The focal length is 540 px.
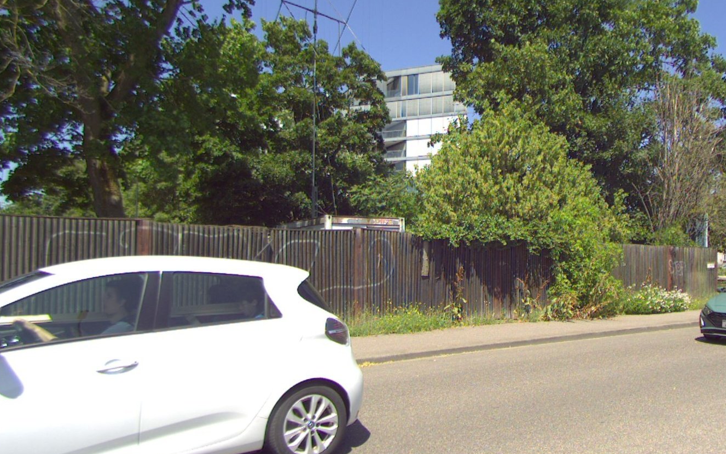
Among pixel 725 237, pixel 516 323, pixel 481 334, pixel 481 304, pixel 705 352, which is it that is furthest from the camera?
pixel 725 237

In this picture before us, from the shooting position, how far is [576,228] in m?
14.6

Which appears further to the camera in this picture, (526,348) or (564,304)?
(564,304)

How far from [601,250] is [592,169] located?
762 centimetres

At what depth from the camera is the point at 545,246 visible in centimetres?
1417

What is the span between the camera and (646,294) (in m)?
15.0

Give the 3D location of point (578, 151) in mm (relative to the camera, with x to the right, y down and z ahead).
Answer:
(8649, -2904, 20940)

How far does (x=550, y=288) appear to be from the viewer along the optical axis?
1413 cm

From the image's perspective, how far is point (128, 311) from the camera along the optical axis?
3.67 metres

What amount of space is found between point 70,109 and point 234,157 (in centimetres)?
905

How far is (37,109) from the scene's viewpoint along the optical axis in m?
16.0

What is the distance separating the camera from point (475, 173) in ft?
54.5

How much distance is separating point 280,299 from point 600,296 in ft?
38.6

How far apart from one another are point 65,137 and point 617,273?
59.7ft

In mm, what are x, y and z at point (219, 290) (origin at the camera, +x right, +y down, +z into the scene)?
(-1082, 472, 4261)

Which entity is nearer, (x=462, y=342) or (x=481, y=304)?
(x=462, y=342)

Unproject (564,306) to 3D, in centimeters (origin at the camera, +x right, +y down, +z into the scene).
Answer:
(533, 201, 1367)

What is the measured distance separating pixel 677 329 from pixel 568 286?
309 centimetres

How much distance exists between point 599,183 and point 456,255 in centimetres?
1054

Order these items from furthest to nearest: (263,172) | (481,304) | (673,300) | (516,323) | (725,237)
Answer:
(725,237)
(263,172)
(673,300)
(481,304)
(516,323)

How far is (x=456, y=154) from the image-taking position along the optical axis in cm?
1673

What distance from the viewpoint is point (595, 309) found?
1449cm

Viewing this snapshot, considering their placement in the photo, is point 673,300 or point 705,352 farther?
point 673,300
